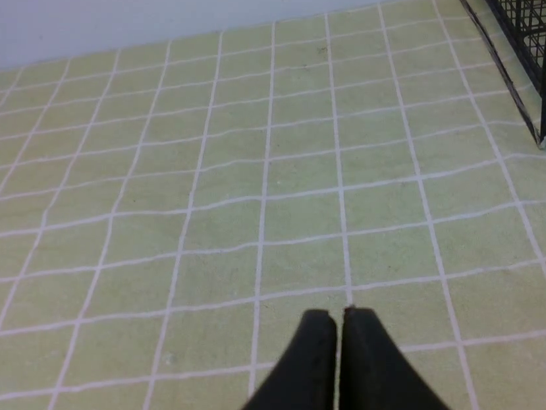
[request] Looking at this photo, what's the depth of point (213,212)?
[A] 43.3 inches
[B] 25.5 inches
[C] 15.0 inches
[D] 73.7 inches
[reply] [C] 15.0 inches
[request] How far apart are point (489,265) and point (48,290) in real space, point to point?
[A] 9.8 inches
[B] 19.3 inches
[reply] [A] 9.8 inches
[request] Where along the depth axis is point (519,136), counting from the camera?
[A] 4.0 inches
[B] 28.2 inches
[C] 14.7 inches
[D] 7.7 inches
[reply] [C] 14.7 inches
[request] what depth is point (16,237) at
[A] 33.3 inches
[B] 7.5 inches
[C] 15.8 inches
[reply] [C] 15.8 inches
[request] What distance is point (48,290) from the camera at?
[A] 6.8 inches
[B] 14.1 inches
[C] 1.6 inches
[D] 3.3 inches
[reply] [B] 14.1 inches
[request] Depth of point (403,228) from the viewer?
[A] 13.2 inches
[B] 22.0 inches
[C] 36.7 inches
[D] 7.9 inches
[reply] [A] 13.2 inches
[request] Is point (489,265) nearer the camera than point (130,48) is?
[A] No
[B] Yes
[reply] [B] Yes
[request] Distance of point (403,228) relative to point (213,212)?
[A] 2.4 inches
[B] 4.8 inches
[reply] [B] 4.8 inches
